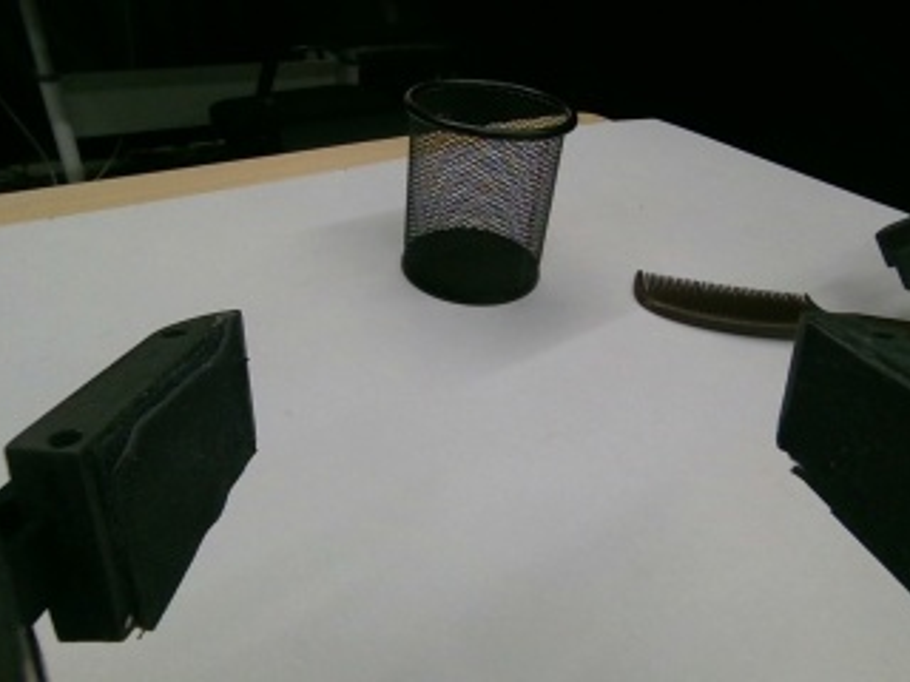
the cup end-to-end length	12.7 cm
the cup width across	7.6 cm
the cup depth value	33.0 cm
